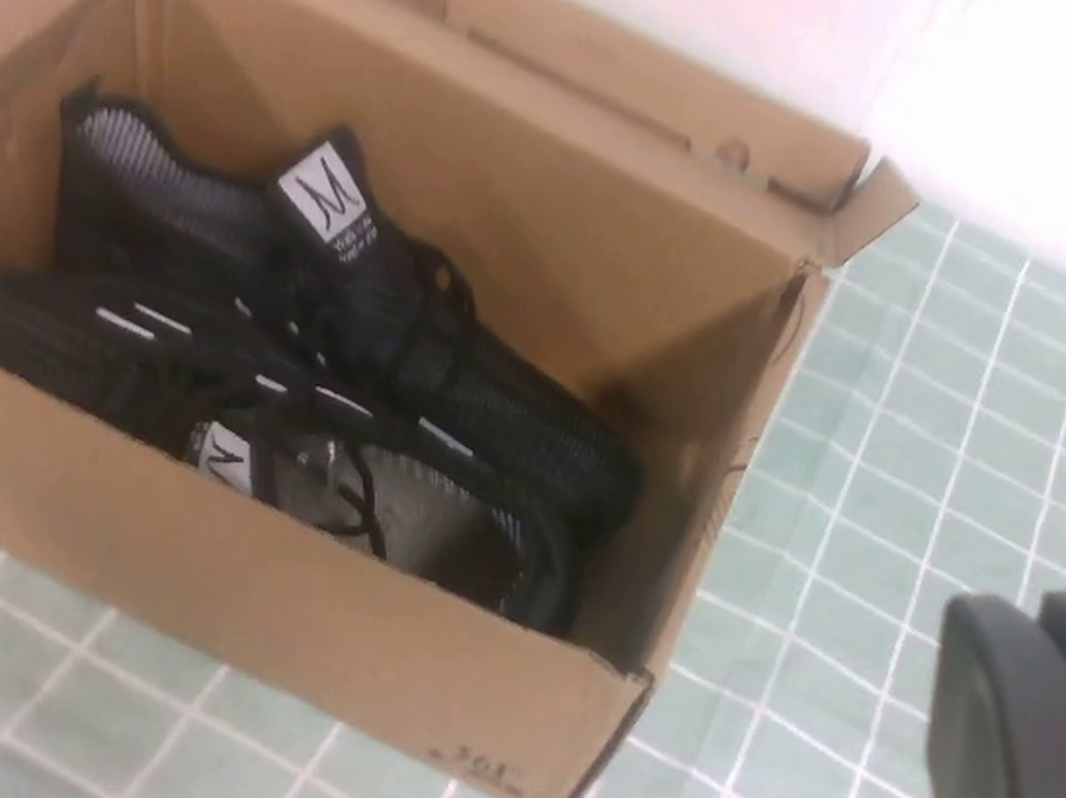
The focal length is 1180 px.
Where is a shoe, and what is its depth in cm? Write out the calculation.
Location: (143, 231)
Opposite edges: (64, 124), (571, 394)
Span in pixels = √((571 - 64)² + (394 - 124)²) = 574 px
Actual span ≈ 25.0 cm
Distance from the camera = focal length × actual span / span in pixels = 1180 × 25.0 / 574 = 51.4 cm
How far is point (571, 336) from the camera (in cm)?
63.3
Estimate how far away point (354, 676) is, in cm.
45.4
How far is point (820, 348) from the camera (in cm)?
76.9
